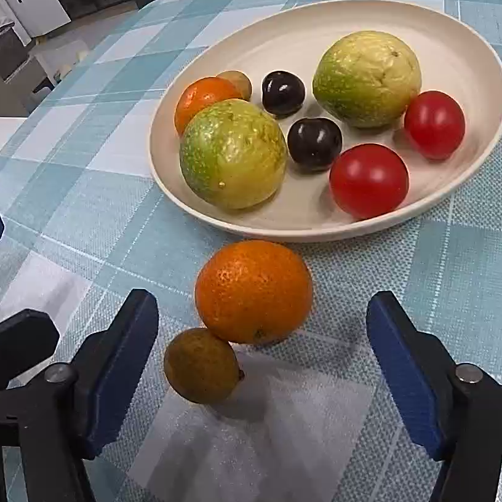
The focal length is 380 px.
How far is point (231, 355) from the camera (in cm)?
12.6
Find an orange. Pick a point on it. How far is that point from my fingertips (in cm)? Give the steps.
Where the fingertips would meet: pixel (264, 309), depth ≈ 12.9 cm
Orange: pixel (254, 285), depth ≈ 11.5 cm
Forward = object depth - fingertip depth = 11.5 - 12.9 = -1.4 cm
Right of the fingertips ≈ -0.3 cm
Down from the fingertips ≈ -1.2 cm
Total distance = √(forward² + right² + down²) = √((-1.4)² + (-0.3)² + (-1.2)²) = 1.9 cm
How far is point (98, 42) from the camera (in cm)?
199.6
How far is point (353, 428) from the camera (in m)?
0.111
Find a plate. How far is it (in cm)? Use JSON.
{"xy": [456, 58], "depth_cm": 18.8}
